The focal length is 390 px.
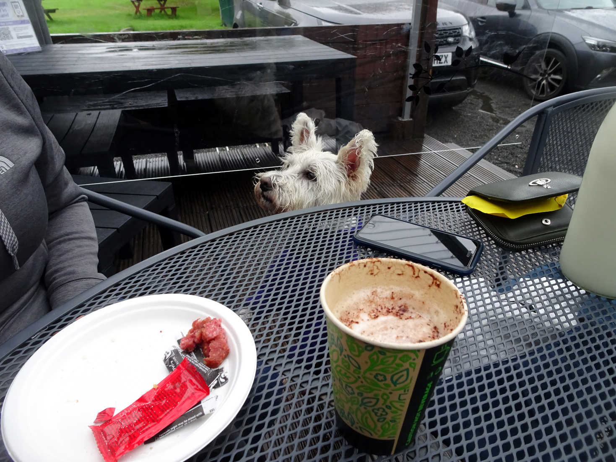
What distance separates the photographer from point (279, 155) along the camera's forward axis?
341cm

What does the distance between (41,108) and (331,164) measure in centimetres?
197

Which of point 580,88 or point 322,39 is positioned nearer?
point 322,39

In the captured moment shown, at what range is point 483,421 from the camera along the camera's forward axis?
567 mm

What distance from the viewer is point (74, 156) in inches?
104

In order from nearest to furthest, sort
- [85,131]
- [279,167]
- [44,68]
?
[44,68], [85,131], [279,167]

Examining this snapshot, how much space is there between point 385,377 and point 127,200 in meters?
1.80

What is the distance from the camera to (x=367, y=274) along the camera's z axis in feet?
1.73

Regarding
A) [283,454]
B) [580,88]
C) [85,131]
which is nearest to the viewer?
[283,454]

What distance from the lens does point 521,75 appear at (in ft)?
11.5

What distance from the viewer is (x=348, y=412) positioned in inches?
19.2

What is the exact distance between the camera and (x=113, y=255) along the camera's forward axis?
1.73m

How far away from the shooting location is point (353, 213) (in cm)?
111

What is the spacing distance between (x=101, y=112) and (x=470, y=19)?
9.57 feet

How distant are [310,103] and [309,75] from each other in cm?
29

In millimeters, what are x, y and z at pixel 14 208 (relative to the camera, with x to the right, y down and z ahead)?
(-702, -53, 943)

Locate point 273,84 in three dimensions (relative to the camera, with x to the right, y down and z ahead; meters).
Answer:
(-0.26, -1.09, 2.94)

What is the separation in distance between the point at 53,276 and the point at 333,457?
0.93 meters

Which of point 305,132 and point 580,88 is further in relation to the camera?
point 580,88

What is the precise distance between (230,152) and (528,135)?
284 cm

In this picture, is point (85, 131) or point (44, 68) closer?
point (44, 68)

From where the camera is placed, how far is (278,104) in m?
3.11

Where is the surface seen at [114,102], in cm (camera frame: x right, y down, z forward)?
(-132, -87, 269)
